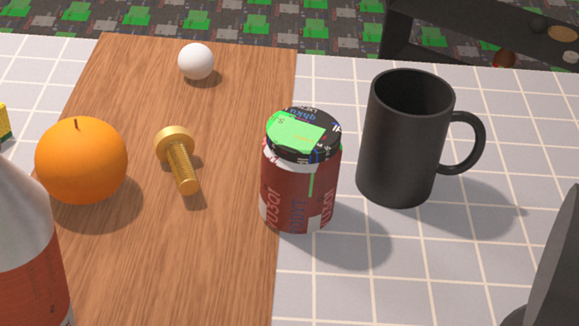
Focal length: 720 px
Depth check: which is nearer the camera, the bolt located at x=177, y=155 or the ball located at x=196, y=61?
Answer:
The bolt
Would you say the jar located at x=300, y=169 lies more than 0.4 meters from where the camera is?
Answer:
Yes
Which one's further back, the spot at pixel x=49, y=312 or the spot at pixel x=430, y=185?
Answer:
The spot at pixel x=430, y=185
